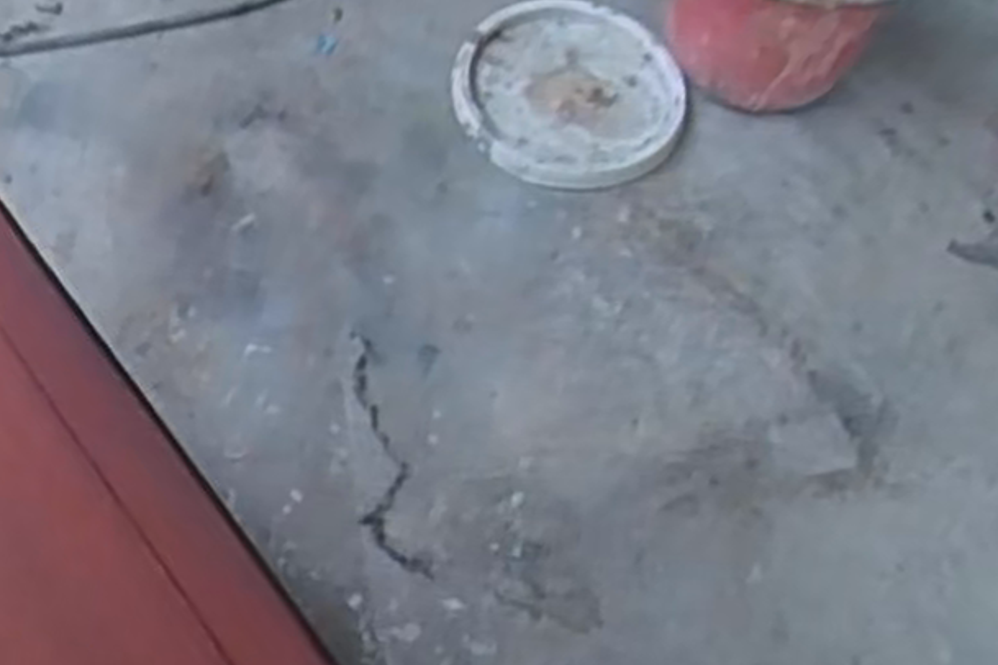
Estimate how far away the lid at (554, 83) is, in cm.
110.8
